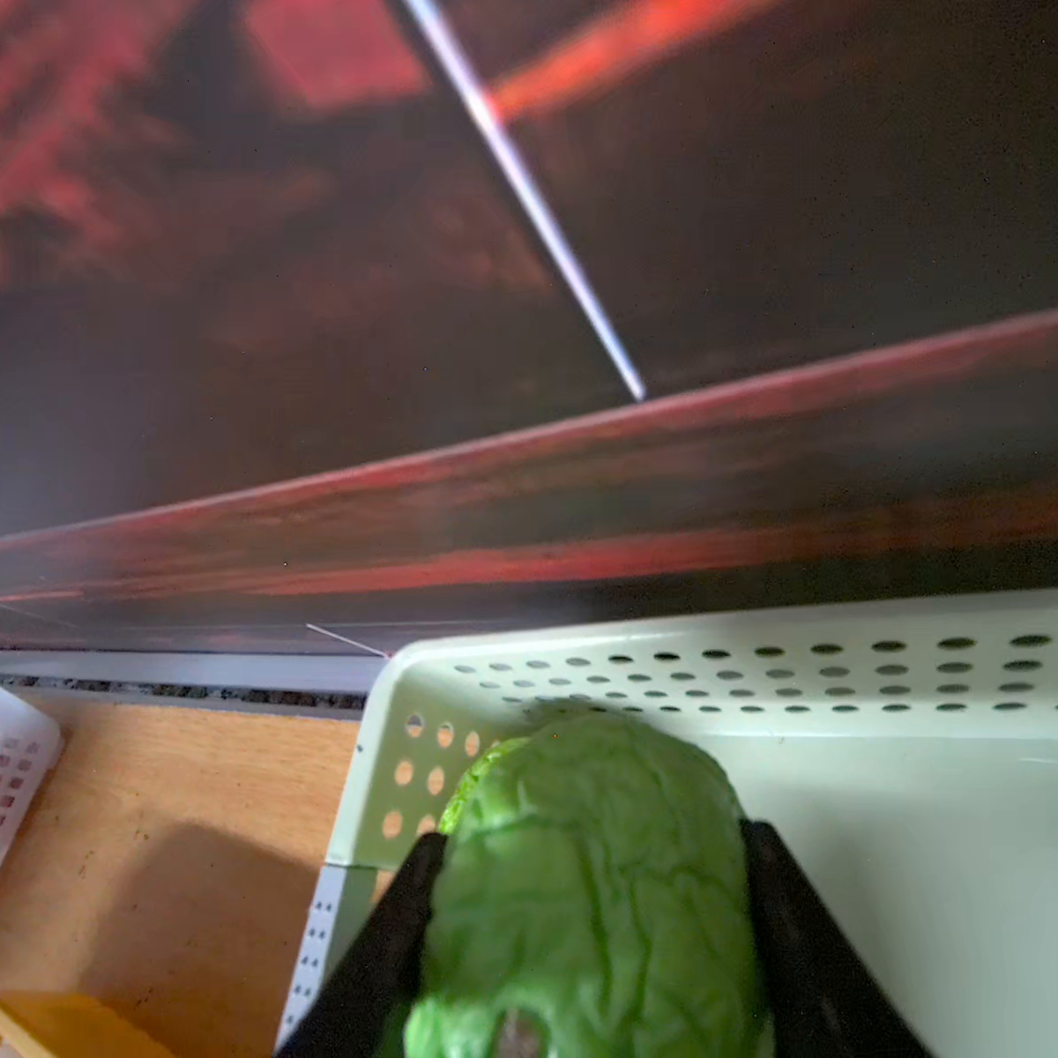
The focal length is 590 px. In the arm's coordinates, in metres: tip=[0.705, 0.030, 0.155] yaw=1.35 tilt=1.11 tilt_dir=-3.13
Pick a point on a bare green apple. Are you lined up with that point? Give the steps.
Bare green apple: at (589, 881)
Where the gripper would land if lowered straight down: (580, 860)
Error right in the picture ≈ 0.010 m
Error up in the picture ≈ -0.005 m
Picture right, in the arm's axes = (cos(yaw), sin(yaw)) = (cos(1.35), sin(1.35)) = (0.219, 0.976)
Picture up, in the arm's axes = (-sin(yaw), cos(yaw)) = (-0.976, 0.219)
Move = error right * picture right + error up * picture up = 0.010 * (0.219, 0.976) + (-0.005) * (-0.976, 0.219) = (0.007, 0.009) m
New position = tip + move = (0.705, 0.030) + (0.007, 0.009) = (0.712, 0.039) m
Length of the move = sqrt(0.007^2 + 0.009^2) = 0.011 m
Lined up (within 0.02 m)? 0.011 < 0.02, so yes
